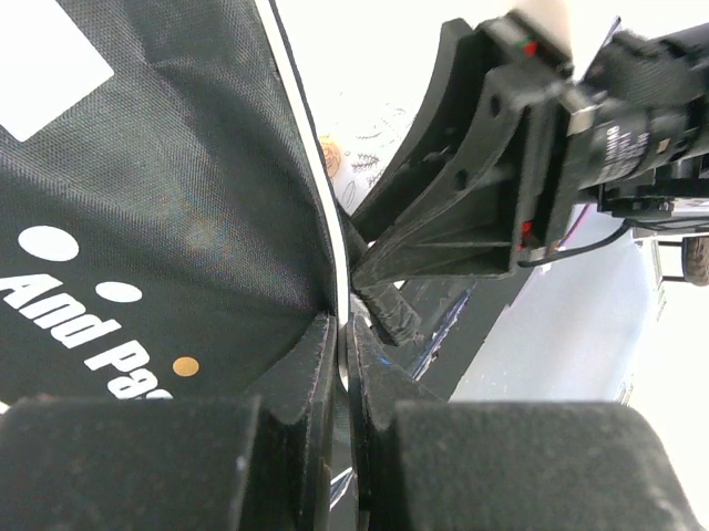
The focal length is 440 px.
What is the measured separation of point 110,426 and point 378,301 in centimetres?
20.3

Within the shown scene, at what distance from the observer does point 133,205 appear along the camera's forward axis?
0.482 feet

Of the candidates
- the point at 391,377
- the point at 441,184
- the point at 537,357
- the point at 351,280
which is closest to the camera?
the point at 391,377

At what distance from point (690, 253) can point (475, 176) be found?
174.2 centimetres

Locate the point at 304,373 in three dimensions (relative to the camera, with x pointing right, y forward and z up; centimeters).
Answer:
(-0.9, 9.2, -2.2)

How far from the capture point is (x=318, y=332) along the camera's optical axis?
0.123 metres

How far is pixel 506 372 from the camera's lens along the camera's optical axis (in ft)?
1.464

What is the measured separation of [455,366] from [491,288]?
0.278 feet

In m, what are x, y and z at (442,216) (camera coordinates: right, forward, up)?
(0.043, 0.195, 0.024)

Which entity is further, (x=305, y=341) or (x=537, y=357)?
(x=537, y=357)

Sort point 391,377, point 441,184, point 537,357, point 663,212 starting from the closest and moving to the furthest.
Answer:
1. point 391,377
2. point 441,184
3. point 663,212
4. point 537,357

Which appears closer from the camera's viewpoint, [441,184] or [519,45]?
[519,45]

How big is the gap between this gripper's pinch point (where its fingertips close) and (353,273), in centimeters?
7.2

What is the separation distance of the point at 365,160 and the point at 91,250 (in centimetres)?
18.7

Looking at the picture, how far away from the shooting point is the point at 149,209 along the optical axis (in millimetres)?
148

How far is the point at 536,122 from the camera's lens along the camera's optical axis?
14.8cm

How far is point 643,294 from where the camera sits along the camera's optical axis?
0.747m

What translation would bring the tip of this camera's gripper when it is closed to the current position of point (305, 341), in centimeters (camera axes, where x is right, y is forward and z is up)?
(-0.9, -3.5, -0.1)

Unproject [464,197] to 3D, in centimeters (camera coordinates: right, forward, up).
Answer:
(5.2, 18.9, 3.1)

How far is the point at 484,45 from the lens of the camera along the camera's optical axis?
0.176 metres

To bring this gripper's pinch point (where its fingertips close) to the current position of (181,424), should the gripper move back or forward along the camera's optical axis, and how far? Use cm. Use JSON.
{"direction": "back", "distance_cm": 11.6}

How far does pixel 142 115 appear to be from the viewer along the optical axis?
141mm

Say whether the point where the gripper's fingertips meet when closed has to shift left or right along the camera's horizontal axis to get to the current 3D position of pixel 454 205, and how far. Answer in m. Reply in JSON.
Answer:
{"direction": "right", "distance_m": 0.049}

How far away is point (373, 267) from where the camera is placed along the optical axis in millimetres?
215

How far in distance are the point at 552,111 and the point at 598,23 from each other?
3.5 centimetres

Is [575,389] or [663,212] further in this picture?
[575,389]

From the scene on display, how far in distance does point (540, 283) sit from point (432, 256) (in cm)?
31.3
